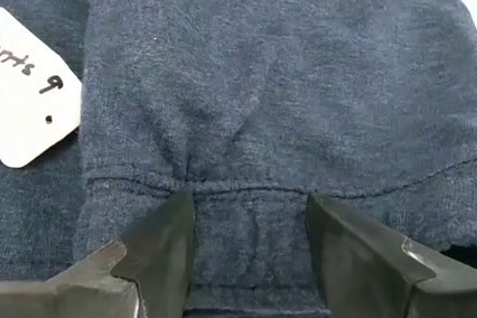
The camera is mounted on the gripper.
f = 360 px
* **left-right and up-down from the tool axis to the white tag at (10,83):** Left by 8.5 cm; up by 3.3 cm
